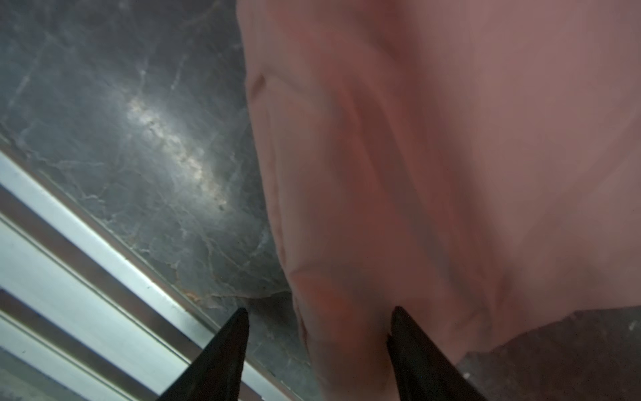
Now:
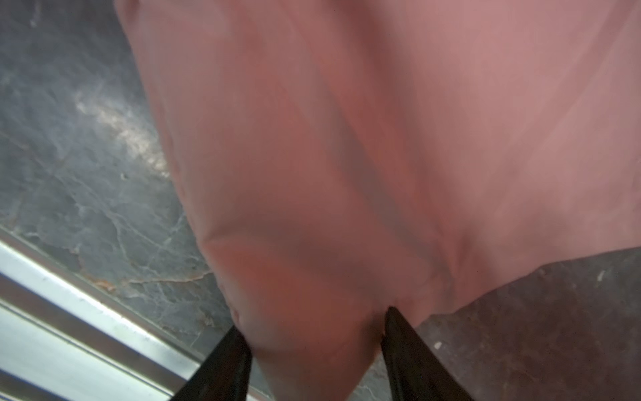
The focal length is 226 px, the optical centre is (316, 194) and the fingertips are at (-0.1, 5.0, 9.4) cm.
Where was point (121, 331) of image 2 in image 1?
[198, 336]
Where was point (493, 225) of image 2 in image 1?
[531, 272]
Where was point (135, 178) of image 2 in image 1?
[229, 210]
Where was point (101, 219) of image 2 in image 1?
[198, 242]
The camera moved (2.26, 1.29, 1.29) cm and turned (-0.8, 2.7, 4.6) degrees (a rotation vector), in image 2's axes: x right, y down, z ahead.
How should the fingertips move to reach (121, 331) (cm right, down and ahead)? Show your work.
Same point in image 1: (198, 336)
Lens distortion: small
Corrected for the turn = (198, 336) rotated by (0.8, -2.7, -4.6) degrees = (197, 345)
Disparity in x = 197 - 121 = 76 px
Pixels from centre = 197 - 316 = -119 px
Depth = (focal length · move right - pixels from centre · move ahead) / disparity = (226 · 2.26 - (-119) · 1.29) / 76 = (510.76 - (-153.51)) / 76 = 664.27 / 76 = 8.7 cm
Right of the camera ≈ -7.6 cm
Down from the camera ≈ 5.0 cm
Offset = (right, down, depth) - fingertips = (-7.6, 5.0, 8.7) - (-0.1, 5.0, 9.4) = (-7.5, 0.0, -0.7) cm
If I closed now, would that point be between the fingertips? no
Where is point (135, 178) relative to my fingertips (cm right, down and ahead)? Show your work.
Same point in image 1: (229, 210)
Lens distortion: small
Corrected for the turn = (229, 210) rotated by (0.8, -2.7, -4.6) degrees = (218, 215)
Disparity in x = 218 - 135 = 83 px
Pixels from centre = 218 - 316 = -98 px
Depth = (focal length · move right - pixels from centre · move ahead) / disparity = (226 · 2.26 - (-98) · 1.29) / 83 = (510.76 - (-126.42)) / 83 = 637.18 / 83 = 7.7 cm
Right of the camera = (x - centre x) · depth / focal length = (135 - 316) · 7.7 / 226 = -6.2 cm
Down from the camera = (y - centre y) · depth / focal length = (178 - 194) · 7.7 / 226 = -0.5 cm
Offset = (right, down, depth) - fingertips = (-6.2, -0.5, 7.7) - (-0.1, 5.0, 9.4) = (-6.1, -5.5, -1.7) cm
If I closed now, would that point be between the fingertips? no
